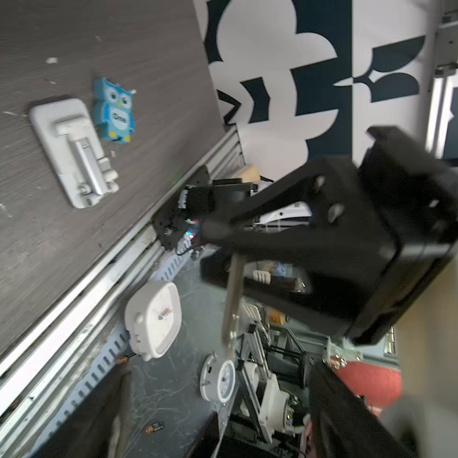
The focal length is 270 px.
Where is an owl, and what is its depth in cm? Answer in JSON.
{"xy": [114, 117], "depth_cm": 34.9}
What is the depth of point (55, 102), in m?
0.291
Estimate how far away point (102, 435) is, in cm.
7.0
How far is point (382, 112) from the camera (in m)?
0.577
